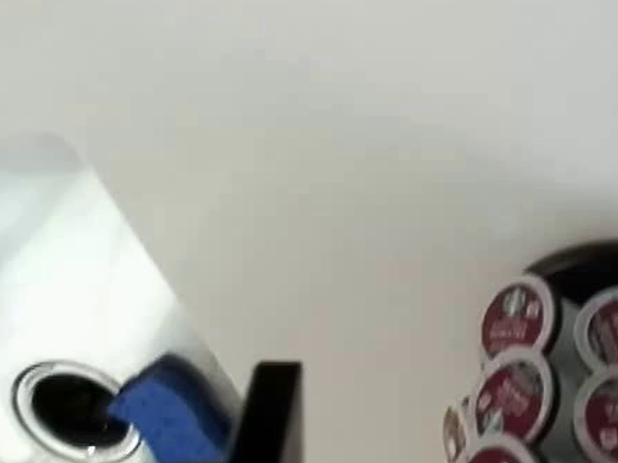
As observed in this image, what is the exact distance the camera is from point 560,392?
40.5 cm

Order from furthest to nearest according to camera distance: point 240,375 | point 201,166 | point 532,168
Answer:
point 240,375
point 201,166
point 532,168

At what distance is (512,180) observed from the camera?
508 millimetres

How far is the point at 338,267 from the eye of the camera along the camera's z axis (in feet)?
1.841

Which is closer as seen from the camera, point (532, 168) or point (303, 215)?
point (532, 168)

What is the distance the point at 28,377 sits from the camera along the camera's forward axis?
915 millimetres

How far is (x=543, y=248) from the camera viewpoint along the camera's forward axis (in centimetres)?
52.4

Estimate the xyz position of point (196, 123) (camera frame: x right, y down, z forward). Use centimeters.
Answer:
(-5.7, -5.5, 53.5)

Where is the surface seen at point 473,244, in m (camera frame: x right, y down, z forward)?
(0.087, 0.007, 0.534)

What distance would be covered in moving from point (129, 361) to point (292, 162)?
0.412 metres

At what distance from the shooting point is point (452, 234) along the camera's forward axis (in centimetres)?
53.4

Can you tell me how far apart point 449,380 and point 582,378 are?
0.180 meters

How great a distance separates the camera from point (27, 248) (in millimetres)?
856

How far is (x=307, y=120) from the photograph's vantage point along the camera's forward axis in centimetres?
51.9

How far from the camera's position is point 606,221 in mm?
506

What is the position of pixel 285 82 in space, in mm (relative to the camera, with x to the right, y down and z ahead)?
(-11, -73, 511)

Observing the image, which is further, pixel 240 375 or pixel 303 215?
pixel 240 375

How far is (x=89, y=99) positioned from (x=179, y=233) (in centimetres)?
8.6

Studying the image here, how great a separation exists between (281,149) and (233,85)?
0.132ft

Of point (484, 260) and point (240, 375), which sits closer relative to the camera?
point (484, 260)

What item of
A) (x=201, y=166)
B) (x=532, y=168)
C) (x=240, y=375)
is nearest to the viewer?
(x=532, y=168)

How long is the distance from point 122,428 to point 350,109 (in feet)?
1.717
